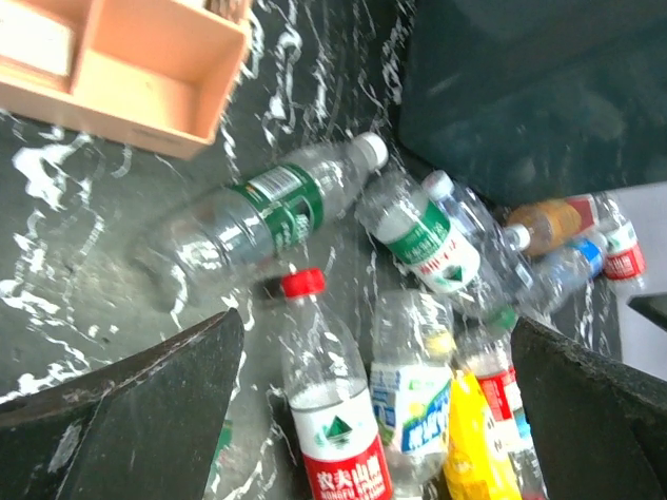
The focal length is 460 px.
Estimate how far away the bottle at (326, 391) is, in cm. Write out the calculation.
True size ≈ 5.9 cm
Edge pixels: (289, 401), (366, 382)
Size in the image = √((366 - 289)² + (401 - 382)²) = 79 px
Depth = focal length × true size / size in the image = 460 × 5.9 / 79 = 34.4 cm
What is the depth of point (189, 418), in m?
0.106
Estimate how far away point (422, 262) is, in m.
0.436
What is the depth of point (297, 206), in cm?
32.9
